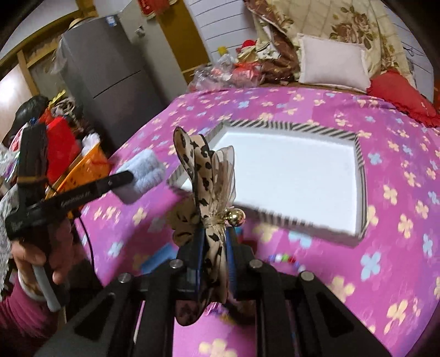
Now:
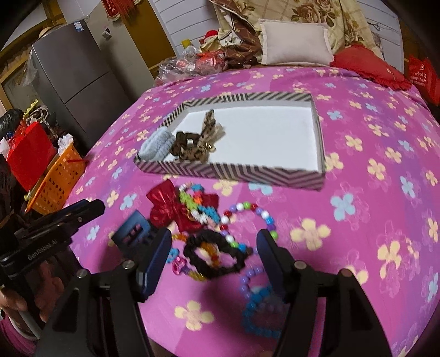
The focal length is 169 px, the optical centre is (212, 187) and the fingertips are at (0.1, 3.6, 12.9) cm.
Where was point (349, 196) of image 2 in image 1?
[378, 255]
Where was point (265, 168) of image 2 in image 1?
[311, 226]
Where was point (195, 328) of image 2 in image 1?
out of view
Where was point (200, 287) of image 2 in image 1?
[229, 330]
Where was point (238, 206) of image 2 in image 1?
[277, 257]
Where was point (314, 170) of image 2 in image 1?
[356, 234]
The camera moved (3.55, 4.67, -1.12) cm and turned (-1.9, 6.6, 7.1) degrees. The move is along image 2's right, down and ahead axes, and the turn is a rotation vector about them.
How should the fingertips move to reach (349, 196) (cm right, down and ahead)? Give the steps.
Same point in image 1: (378, 255)
Lens distortion: too large to triangulate
Estimated depth ≈ 16.1 cm
Right of the camera ≈ 17.4 cm
Down from the camera ≈ 1.1 cm
From the fingertips = (right, down, depth) - fingertips = (17.4, 1.1, 16.1) - (0.1, 3.6, 12.9) = (17.3, -2.5, 3.2) cm
Is that point where the fingertips would close? no
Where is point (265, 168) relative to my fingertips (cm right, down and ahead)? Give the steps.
Same point in image 1: (311, 226)
Lens distortion: too large to triangulate
Estimated depth ≈ 18.8 cm
Right of the camera ≈ 6.2 cm
Down from the camera ≈ -2.3 cm
From the fingertips = (right, down, depth) - fingertips = (6.2, -2.3, 18.8) - (0.1, 3.6, 12.9) = (6.1, -5.9, 5.9) cm
Is that point where the fingertips would close? no
